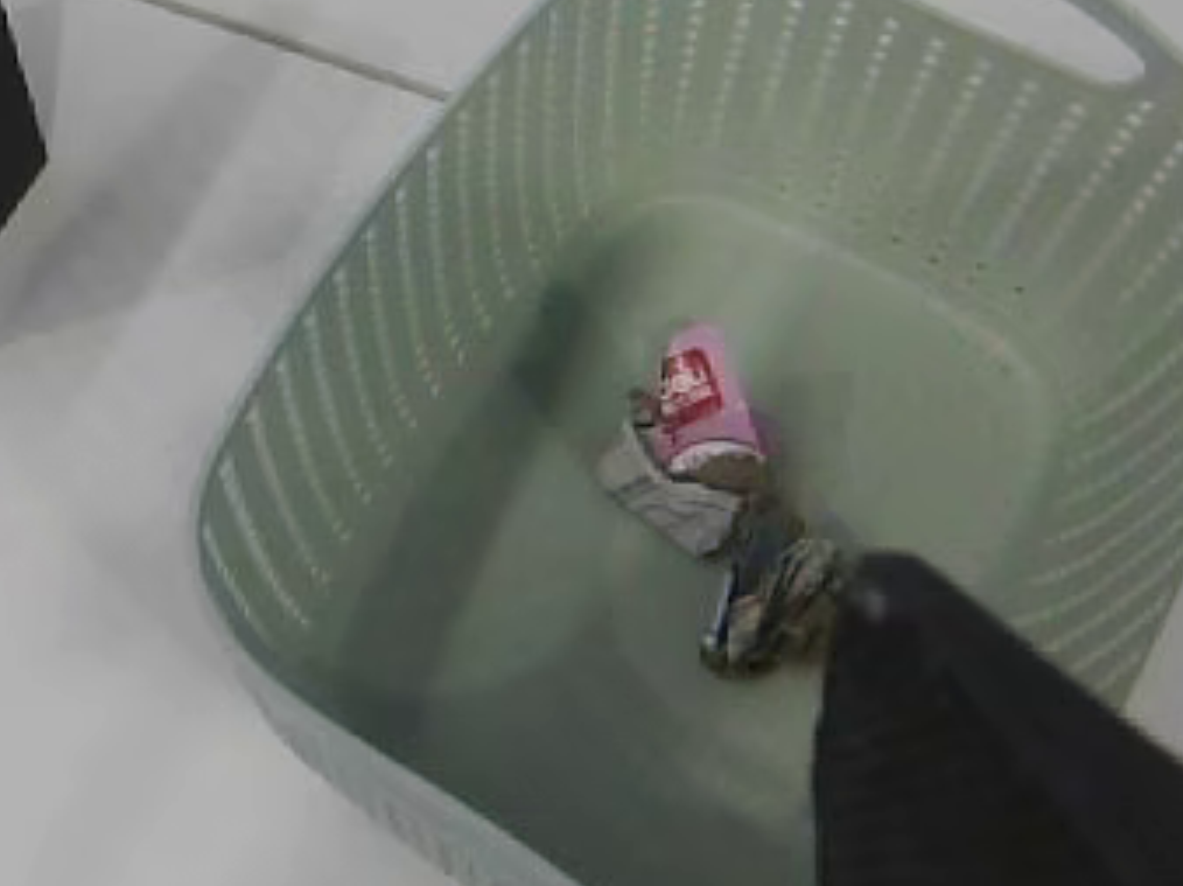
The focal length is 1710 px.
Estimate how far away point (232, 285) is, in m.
0.428
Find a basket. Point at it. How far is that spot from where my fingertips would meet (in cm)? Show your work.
Where the fingertips would meet: at (378, 608), depth ≈ 12.1 cm
Basket: at (992, 271), depth ≈ 40.8 cm
Forward = object depth − fingertip depth = 40.8 − 12.1 = 28.7 cm
Right of the fingertips ≈ 14.3 cm
Down from the fingertips ≈ -2.0 cm
Distance = √(forward² + right² + down²) = √(28.7² + 14.3² + (-2.0)²) = 32.1 cm
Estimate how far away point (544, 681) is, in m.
0.370
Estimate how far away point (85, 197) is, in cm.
44.3
